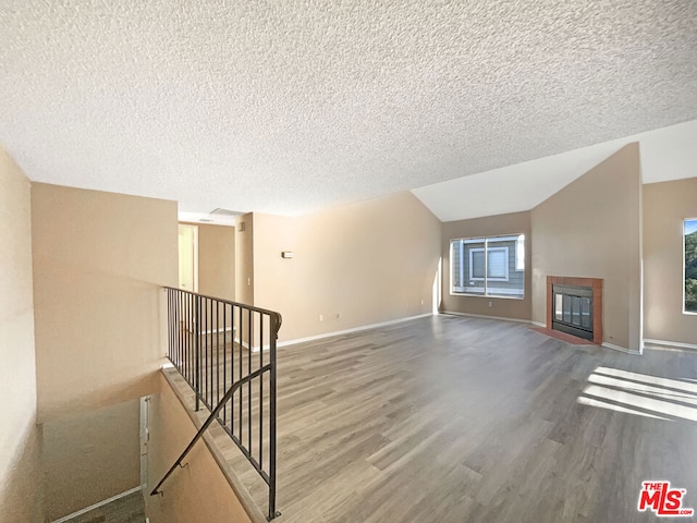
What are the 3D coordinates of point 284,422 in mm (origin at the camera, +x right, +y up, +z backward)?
(-585, -1475, -2521)

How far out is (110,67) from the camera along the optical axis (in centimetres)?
123

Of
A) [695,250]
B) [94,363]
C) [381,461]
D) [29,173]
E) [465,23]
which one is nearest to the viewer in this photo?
[465,23]

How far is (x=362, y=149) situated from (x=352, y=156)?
0.51 feet

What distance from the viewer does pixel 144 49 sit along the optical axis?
3.68 feet

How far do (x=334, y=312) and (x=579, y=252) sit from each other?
520 centimetres

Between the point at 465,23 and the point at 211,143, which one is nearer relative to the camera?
the point at 465,23

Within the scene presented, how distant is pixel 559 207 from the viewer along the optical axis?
6.14 m

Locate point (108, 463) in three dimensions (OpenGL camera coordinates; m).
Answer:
(-3.56, -3.00, -4.07)

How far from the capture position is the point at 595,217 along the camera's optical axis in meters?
5.31

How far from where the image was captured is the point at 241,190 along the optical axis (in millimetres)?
3350

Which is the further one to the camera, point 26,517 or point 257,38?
point 26,517

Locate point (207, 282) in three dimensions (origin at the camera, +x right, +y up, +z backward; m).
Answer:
(-3.33, -0.50, -6.48)

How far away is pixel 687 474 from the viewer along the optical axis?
6.25 ft

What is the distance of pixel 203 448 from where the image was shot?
2.26m

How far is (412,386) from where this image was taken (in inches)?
130

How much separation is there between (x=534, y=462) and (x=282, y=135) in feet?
9.72

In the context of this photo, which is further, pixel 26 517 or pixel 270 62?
pixel 26 517

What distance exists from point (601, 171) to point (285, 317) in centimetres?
648

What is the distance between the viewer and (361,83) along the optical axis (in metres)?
1.34

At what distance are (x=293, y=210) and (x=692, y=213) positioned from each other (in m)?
7.08

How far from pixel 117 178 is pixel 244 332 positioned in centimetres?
328

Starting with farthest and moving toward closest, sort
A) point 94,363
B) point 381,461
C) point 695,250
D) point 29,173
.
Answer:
point 695,250 → point 94,363 → point 29,173 → point 381,461
